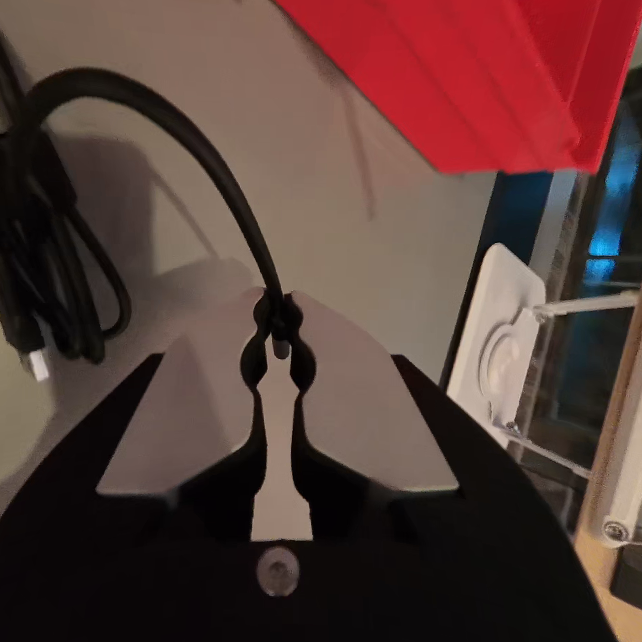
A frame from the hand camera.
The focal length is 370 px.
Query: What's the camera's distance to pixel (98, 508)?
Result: 5.8 centimeters
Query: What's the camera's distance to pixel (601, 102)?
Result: 25.0 centimeters
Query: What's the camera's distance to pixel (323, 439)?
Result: 7.4 centimeters
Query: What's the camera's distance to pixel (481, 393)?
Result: 41.4 centimeters
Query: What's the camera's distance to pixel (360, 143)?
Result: 25.2 centimeters
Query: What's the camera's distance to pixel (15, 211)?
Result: 10.8 centimeters
